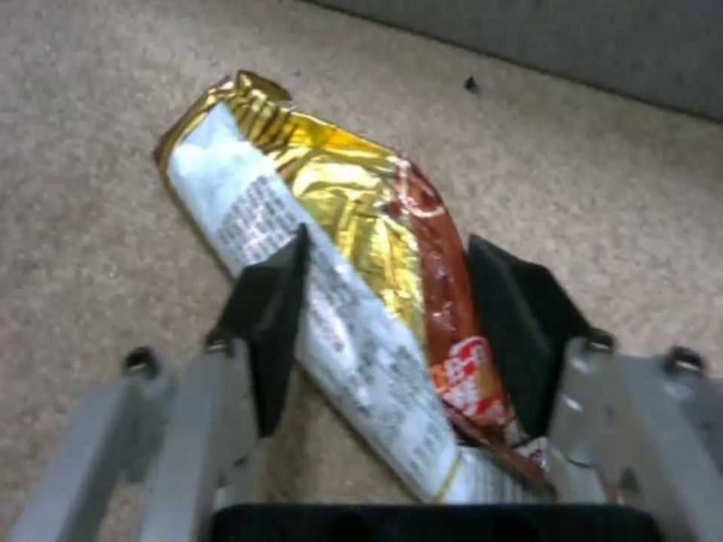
### how far away is the surface at (297, 81) from the camera in this shot
Measure in mm. Just the number.
293

